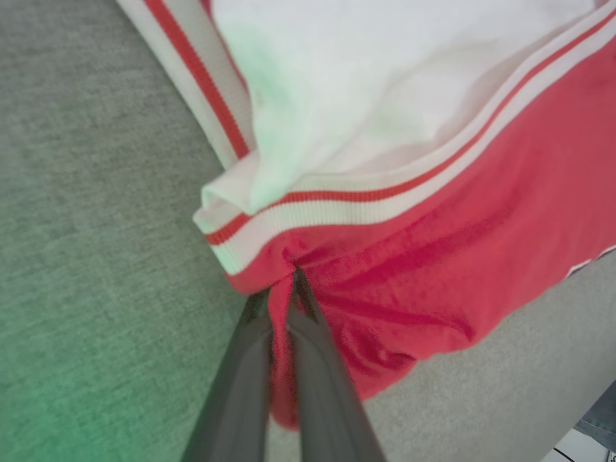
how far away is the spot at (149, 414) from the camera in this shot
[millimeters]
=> Approximately 91 millimeters.
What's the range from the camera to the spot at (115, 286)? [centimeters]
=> Approximately 8.3 centimeters.
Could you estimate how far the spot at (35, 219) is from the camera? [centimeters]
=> Approximately 7.2 centimeters.
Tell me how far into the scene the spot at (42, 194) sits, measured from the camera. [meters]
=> Approximately 0.071 meters.
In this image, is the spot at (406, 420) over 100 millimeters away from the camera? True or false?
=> True.
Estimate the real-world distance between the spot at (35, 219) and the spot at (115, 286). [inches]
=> Approximately 1.0 inches.
